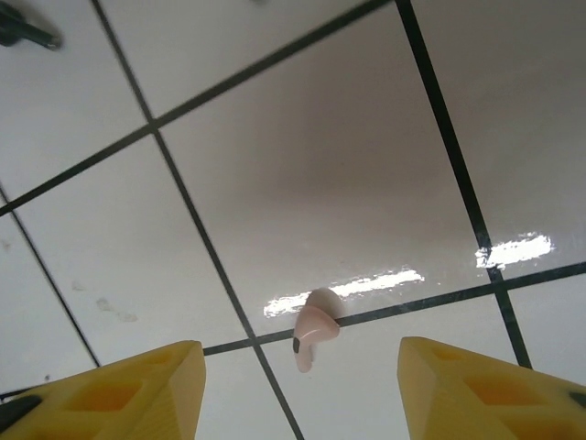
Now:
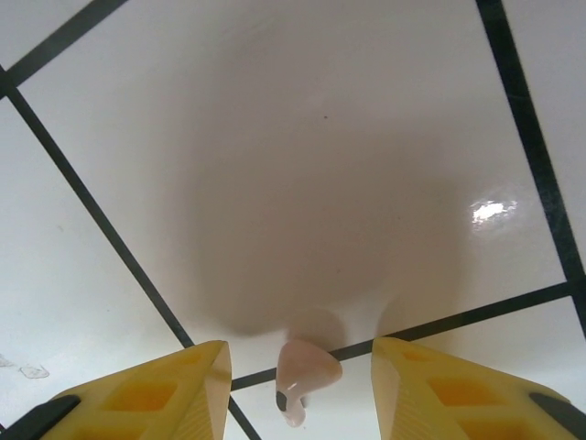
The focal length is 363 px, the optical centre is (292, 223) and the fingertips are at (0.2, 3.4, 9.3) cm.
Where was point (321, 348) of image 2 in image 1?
[327, 314]
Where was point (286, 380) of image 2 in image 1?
[301, 331]
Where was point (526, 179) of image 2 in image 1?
[462, 208]
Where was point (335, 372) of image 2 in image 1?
[335, 329]
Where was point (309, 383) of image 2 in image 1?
[317, 335]
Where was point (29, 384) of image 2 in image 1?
[122, 325]
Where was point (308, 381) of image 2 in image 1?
[316, 334]
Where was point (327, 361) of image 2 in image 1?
[330, 321]
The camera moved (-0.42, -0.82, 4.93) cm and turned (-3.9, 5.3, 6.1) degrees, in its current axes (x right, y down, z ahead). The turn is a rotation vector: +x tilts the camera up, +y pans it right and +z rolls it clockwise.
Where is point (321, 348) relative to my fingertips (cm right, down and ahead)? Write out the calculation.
Same point in image 1: (327, 314)
Lens distortion: small
With the camera's turn undone = (327, 314) rotated by (3.9, -5.3, -6.1) degrees = (301, 285)
Shift in y = 285 - 348 = -63 px
Pixels from centre = 285 - 223 = 62 px
Depth = (focal length · move down - pixels from centre · move ahead) / shift = (363 · (-0.82) - 62 · 4.93) / (-63) = (-297.66 - 305.66) / (-63) = -603.32 / (-63) = 9.6 cm
Right of the camera = (x - centre x) · depth / focal length = (321 - 292) · 9.6 / 363 = 0.8 cm
Down from the camera = (y - centre y) · depth / focal length = (348 - 223) · 9.6 / 363 = 3.3 cm
Offset = (right, down, depth) - fingertips = (0.8, 3.3, 9.6) - (0.2, 3.4, 9.3) = (0.6, -0.1, 0.3) cm
Would closing now pinch that exact spot? yes
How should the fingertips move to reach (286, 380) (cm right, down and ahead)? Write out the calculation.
Same point in image 1: (301, 331)
Lens distortion: small
With the camera's turn undone = (301, 331) rotated by (3.9, -5.3, -6.1) degrees = (278, 305)
Shift in y = 305 - 380 = -75 px
Pixels from centre = 305 - 223 = 82 px
Depth = (focal length · move down - pixels from centre · move ahead) / shift = (363 · (-0.82) - 82 · 4.93) / (-75) = (-297.66 - 404.26) / (-75) = -701.92 / (-75) = 9.4 cm
Right of the camera = (x - centre x) · depth / focal length = (286 - 292) · 9.4 / 363 = -0.2 cm
Down from the camera = (y - centre y) · depth / focal length = (380 - 223) · 9.4 / 363 = 4.1 cm
Offset = (right, down, depth) - fingertips = (-0.2, 4.1, 9.4) - (0.2, 3.4, 9.3) = (-0.4, 0.7, 0.1) cm
Would closing now pinch that exact spot? yes
